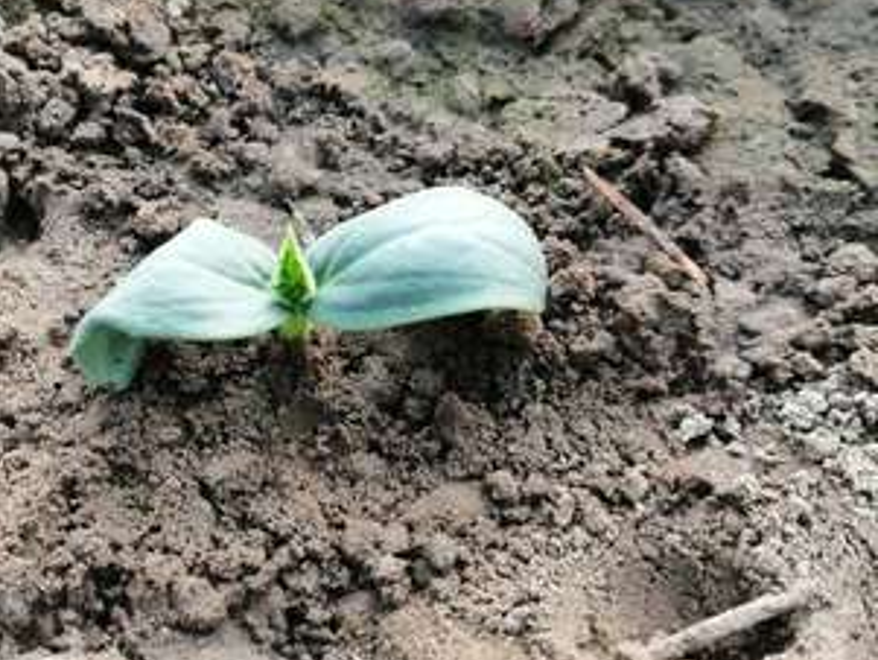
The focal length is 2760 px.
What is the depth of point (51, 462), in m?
0.387
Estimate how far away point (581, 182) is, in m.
0.421
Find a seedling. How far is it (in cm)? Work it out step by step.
Location: (319, 281)
Endpoints: (80, 328), (535, 240)
Apparent size = √((535 - 80)² + (328 - 240)²) = 463 px
Actual size ≈ 6.5 cm
Distance = focal length · actual size / apparent size = 2760 · 6.5 / 463 = 38.7 cm
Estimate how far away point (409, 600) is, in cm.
37.7
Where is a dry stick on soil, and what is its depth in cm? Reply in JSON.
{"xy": [713, 632], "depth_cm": 36.9}
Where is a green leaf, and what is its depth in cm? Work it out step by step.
Location: (427, 261)
Endpoints: (316, 278), (541, 246)
Apparent size = √((541 - 316)² + (278 - 246)²) = 227 px
Actual size ≈ 3.2 cm
Distance = focal length · actual size / apparent size = 2760 · 3.2 / 227 = 38.9 cm
